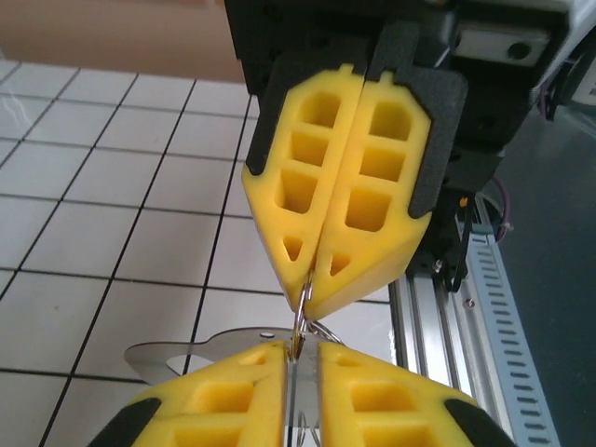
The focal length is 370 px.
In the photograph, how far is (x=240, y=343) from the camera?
0.354 m

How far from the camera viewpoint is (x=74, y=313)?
14.34 inches

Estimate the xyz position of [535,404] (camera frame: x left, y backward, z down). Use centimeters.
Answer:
(-22.3, -34.0, 16.7)

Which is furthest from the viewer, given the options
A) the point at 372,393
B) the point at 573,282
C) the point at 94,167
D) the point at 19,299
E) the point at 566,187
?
the point at 566,187

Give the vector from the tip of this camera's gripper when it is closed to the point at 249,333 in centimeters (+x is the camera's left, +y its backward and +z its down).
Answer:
(4.7, -26.5, 7.1)

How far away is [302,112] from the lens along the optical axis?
0.335 ft

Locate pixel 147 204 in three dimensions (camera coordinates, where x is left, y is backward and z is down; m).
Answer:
(0.184, -0.456, -0.026)

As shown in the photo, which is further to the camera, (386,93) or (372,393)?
(386,93)

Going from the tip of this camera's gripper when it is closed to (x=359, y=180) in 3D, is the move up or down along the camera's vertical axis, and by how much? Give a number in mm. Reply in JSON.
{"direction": "up", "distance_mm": 46}

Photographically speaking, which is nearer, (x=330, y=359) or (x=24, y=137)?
(x=330, y=359)

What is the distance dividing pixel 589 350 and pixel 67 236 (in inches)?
22.82

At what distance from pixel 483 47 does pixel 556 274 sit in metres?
0.422

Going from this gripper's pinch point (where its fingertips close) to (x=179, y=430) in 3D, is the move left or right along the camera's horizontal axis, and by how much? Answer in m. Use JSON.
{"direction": "left", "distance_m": 0.020}

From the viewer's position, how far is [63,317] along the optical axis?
0.361m

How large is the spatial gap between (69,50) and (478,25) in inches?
30.71

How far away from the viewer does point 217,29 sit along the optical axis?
24.69 inches

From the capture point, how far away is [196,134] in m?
0.544

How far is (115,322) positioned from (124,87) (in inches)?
16.58

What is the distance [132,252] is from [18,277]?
0.115 meters

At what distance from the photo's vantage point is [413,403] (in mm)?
65

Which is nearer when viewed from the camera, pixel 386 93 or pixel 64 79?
pixel 386 93

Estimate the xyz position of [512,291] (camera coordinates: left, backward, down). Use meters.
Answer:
(-0.245, -0.414, 0.075)

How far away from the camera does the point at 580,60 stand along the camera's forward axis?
59.2cm

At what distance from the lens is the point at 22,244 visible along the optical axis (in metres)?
0.408

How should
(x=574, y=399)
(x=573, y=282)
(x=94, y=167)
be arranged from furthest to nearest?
1. (x=94, y=167)
2. (x=573, y=282)
3. (x=574, y=399)

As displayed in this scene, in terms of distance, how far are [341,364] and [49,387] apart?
0.351 m

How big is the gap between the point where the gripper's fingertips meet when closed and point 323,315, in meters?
0.013
